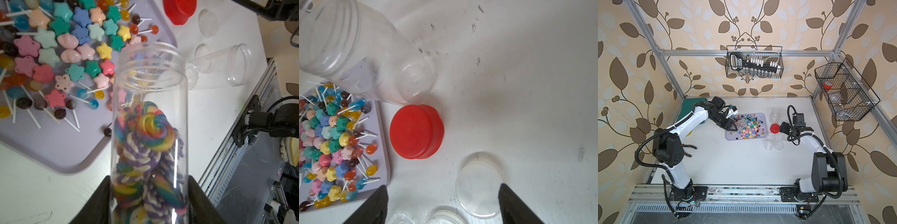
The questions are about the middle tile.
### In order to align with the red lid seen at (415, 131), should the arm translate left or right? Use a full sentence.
The side of the gripper that the red lid seen at (415, 131) is on is the left.

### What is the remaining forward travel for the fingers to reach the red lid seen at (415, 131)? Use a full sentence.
The forward distance from the fingertips along the gripper's axis to the red lid seen at (415, 131) is 3 inches.

